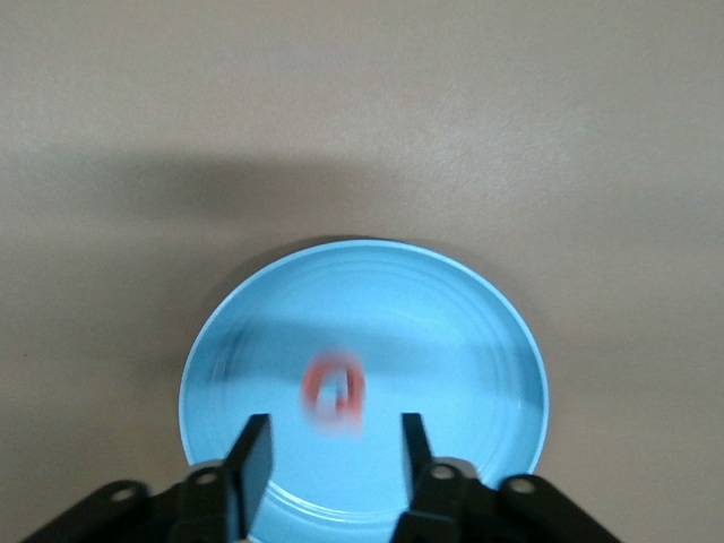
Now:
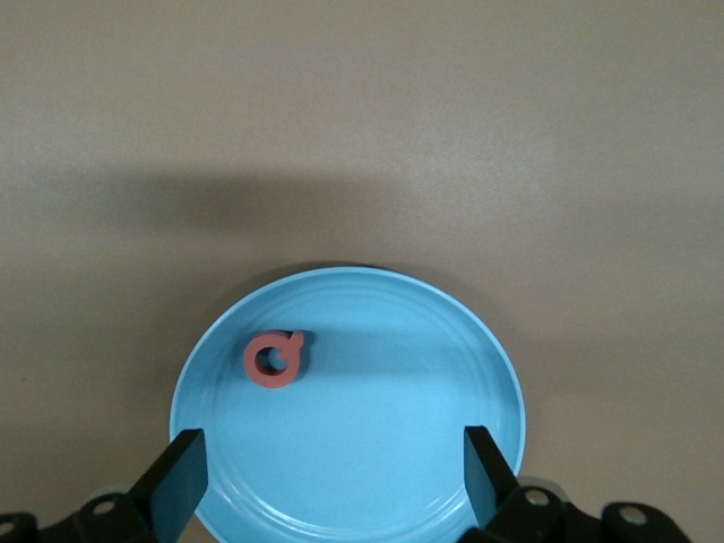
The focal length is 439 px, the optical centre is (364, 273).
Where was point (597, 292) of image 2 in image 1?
[626, 272]
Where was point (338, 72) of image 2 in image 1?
[359, 33]
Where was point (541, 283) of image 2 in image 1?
[567, 262]
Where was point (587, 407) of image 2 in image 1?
[611, 393]
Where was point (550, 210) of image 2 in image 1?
[579, 185]
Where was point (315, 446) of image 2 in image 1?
[327, 428]
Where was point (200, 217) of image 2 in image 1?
[211, 187]
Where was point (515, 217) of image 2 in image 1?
[542, 192]
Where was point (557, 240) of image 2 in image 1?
[586, 217]
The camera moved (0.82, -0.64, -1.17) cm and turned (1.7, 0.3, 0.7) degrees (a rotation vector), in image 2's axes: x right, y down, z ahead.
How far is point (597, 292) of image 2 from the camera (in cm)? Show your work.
Match in image 1: (626, 272)
Lens distortion: small
With the camera's turn undone = (626, 272) rotated by (-1.7, -0.3, -0.7) degrees = (623, 282)
Disparity in x = 623 − 597 = 26 px
Pixels from centre = 623 − 364 = 259 px
Depth = (focal length × move right − pixels from centre × move ahead) / disparity = (439 × 0.82 − 259 × (-1.17)) / 26 = (359.98 − (-303.03)) / 26 = 663.01 / 26 = 25.5 cm
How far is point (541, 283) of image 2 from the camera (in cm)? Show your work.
Match in image 1: (567, 262)
Lens distortion: small
With the camera's turn undone = (567, 262) rotated by (-1.7, -0.3, -0.7) degrees = (564, 273)
Disparity in x = 564 − 541 = 23 px
Pixels from centre = 564 − 364 = 200 px
Depth = (focal length × move right − pixels from centre × move ahead) / disparity = (439 × 0.82 − 200 × (-1.17)) / 23 = (359.98 − (-234)) / 23 = 593.98 / 23 = 25.8 cm
